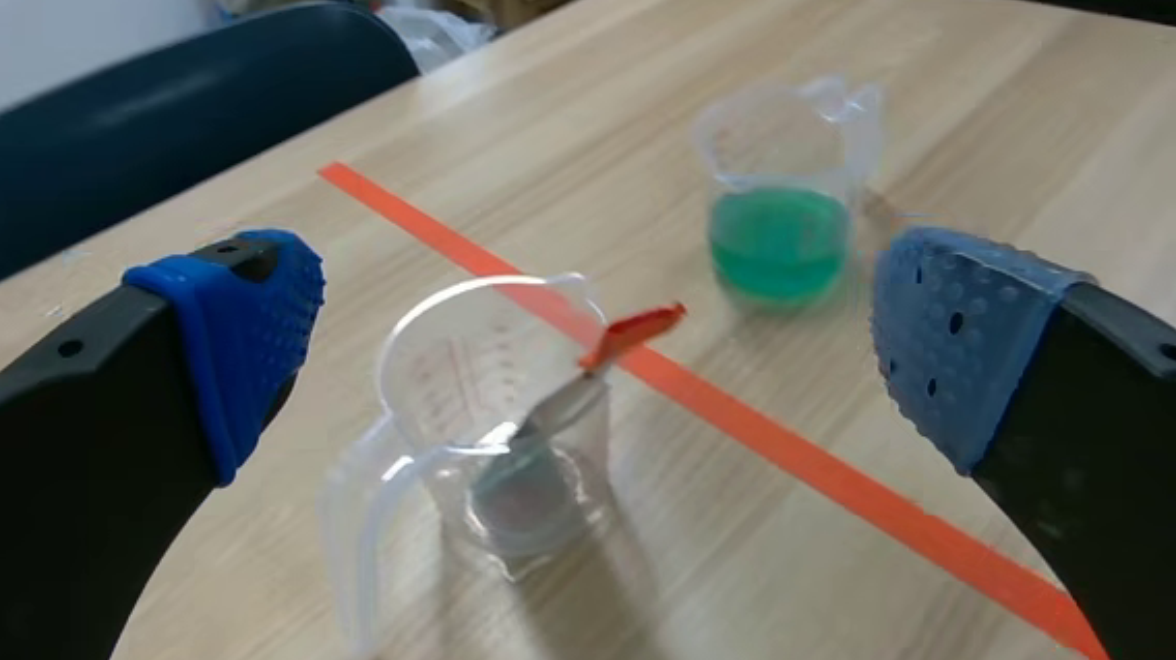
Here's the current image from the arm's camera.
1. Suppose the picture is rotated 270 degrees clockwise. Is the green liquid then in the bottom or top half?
top
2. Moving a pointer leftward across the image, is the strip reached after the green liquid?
no
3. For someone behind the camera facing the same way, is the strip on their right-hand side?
yes
